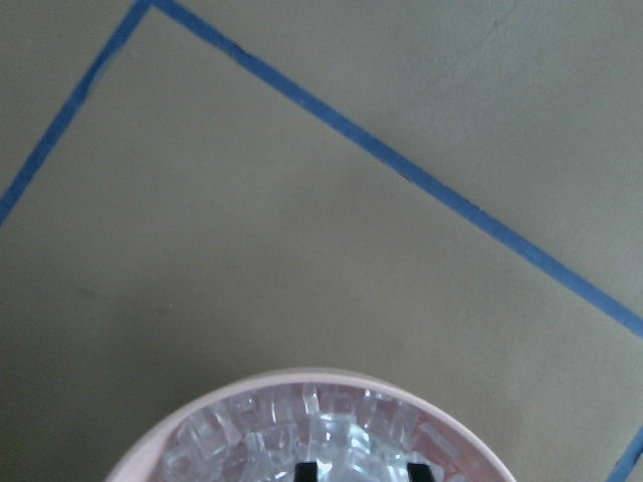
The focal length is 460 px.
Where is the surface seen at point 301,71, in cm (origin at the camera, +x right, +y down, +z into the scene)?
(-1.1, -9.5, 26.3)

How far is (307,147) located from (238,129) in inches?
1.61

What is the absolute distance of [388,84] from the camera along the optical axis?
0.262 meters

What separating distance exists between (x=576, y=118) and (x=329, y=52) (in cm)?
14.4

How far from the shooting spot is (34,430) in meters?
0.271

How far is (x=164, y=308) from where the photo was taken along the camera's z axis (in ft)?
0.880

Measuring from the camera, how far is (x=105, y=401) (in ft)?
0.887

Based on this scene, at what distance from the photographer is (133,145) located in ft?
0.872

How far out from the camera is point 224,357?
0.268m

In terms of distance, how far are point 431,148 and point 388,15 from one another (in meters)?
0.079

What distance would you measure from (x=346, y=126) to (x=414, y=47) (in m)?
0.058

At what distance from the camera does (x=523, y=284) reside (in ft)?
0.866

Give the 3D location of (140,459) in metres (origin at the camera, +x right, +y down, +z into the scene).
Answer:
(-0.079, 0.096, 0.202)

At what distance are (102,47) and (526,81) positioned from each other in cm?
24.2

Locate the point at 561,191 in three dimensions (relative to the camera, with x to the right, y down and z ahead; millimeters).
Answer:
(136, -27, 263)

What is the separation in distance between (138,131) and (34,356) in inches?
5.72

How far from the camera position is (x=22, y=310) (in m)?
0.270

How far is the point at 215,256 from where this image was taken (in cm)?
26.7
